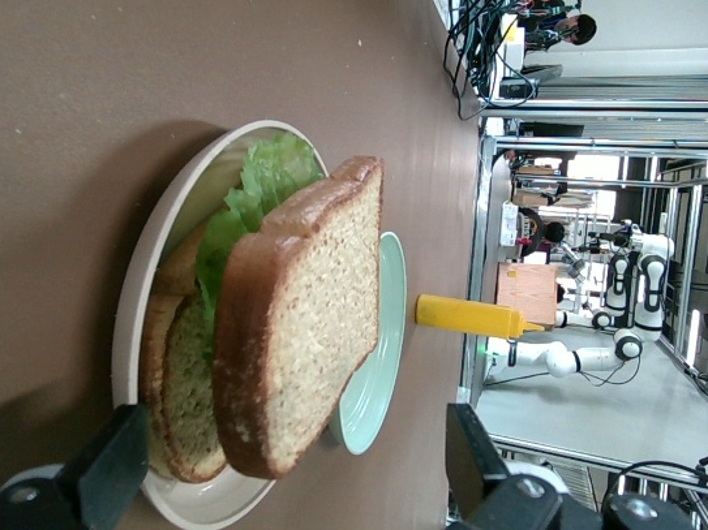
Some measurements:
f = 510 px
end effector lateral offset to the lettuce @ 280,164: Left 14 mm.
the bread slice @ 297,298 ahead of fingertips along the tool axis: 18 mm.
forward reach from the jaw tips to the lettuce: 94 mm.
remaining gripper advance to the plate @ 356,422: 302 mm.
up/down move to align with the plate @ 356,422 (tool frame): Down 155 mm.
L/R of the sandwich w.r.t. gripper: Left.
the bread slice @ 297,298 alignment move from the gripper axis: Left 1 mm, up 34 mm.
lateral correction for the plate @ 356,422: Right.
